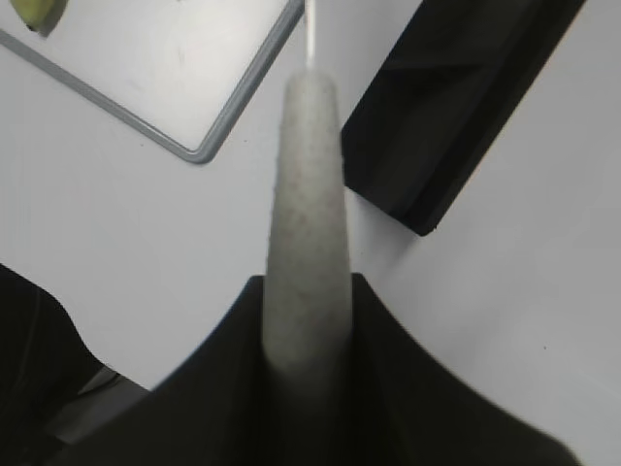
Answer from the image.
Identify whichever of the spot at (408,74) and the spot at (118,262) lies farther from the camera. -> the spot at (118,262)
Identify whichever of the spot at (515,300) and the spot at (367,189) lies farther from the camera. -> the spot at (515,300)
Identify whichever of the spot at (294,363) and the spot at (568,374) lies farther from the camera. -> the spot at (568,374)
